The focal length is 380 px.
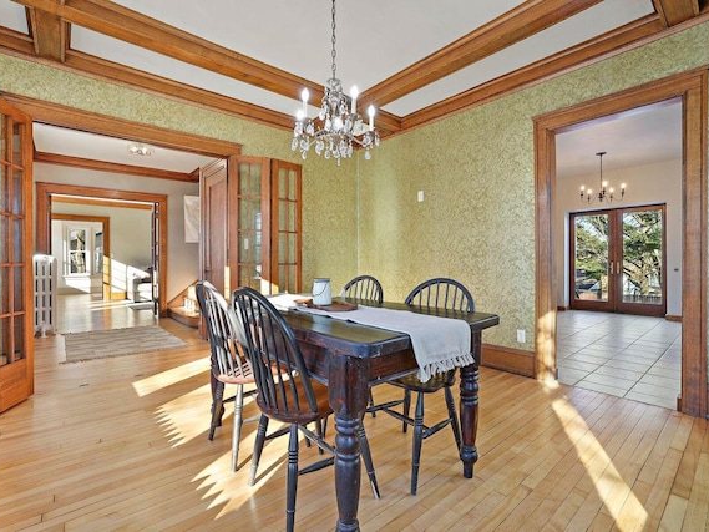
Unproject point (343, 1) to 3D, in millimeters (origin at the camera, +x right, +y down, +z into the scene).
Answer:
(-74, -1704, 2434)

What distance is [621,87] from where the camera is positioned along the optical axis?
9.59 feet

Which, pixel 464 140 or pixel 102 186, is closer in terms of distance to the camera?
pixel 464 140

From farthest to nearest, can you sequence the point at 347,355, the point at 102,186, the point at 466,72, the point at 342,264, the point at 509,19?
the point at 102,186
the point at 342,264
the point at 466,72
the point at 509,19
the point at 347,355

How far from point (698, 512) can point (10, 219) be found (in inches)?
170

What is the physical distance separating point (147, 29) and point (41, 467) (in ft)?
9.19

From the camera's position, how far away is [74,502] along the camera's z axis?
5.41ft

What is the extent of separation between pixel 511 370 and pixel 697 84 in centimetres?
256

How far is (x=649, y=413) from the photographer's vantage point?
8.79ft

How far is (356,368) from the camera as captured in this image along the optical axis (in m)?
1.40

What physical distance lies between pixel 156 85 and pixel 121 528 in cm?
348

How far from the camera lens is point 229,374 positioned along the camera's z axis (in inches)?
80.5

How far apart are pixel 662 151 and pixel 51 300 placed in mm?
9440

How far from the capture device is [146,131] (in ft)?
11.4

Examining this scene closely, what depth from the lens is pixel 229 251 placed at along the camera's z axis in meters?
4.14

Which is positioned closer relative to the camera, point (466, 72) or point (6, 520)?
point (6, 520)

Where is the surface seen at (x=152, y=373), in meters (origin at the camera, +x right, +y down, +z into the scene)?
(-1.90, 1.01, 3.51)

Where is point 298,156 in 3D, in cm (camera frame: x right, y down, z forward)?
(-70, -136, 466)

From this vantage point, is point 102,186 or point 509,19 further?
point 102,186

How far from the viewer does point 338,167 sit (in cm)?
499

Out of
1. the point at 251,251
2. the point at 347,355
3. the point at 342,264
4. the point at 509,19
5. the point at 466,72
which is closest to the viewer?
the point at 347,355

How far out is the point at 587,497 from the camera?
1739mm

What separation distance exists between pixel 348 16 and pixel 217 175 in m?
2.64
